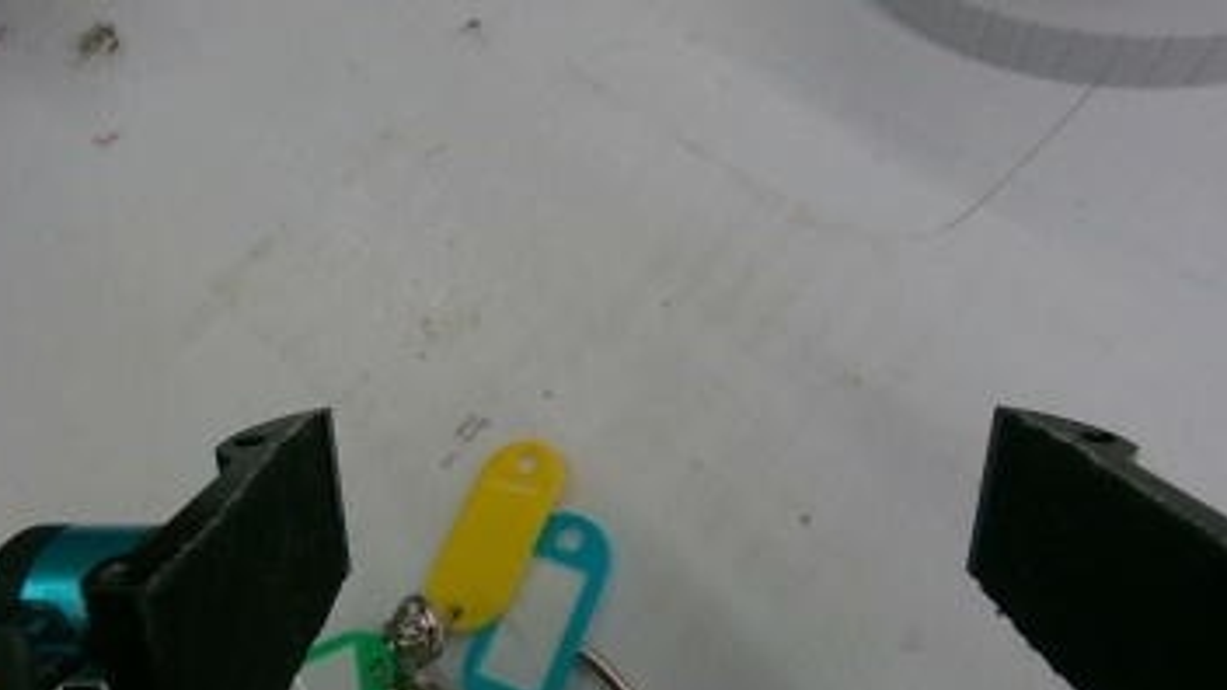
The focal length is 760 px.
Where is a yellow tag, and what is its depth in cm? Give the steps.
Position in the image: (472, 583)
Edges: (454, 624), (537, 444)
Span in pixels = √((537 - 454)² + (624 - 444)²) = 198 px
Physical span ≈ 4.6 cm
Depth = focal length · physical span / span in pixels = 760 · 4.6 / 198 = 17.7 cm
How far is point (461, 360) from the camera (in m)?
0.201
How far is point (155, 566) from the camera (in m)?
0.065
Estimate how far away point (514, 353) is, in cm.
19.8
